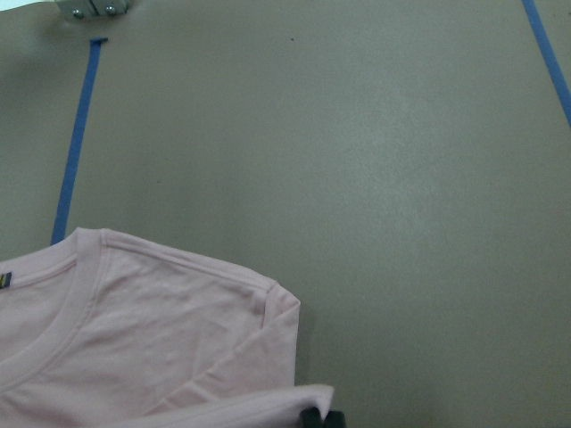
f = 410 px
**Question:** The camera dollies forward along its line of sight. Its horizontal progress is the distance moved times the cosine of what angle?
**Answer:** 65 degrees

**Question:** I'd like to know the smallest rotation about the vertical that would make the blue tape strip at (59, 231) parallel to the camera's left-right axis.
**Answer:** 89 degrees

